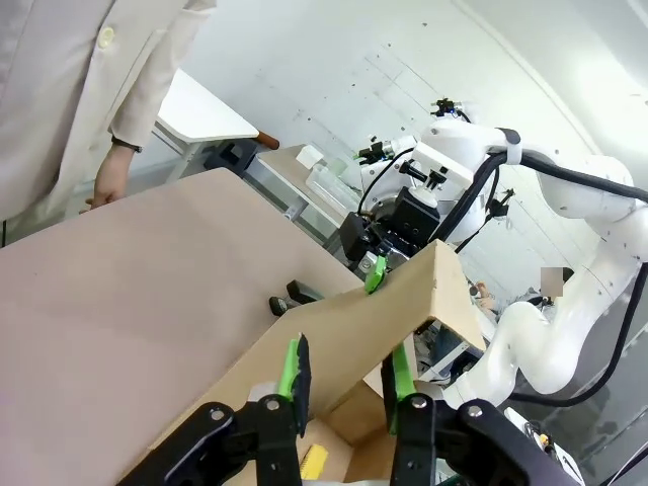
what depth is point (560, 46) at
Close to 1.92 m.

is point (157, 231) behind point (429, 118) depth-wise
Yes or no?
No.

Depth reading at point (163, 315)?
I'd estimate 0.38 m.

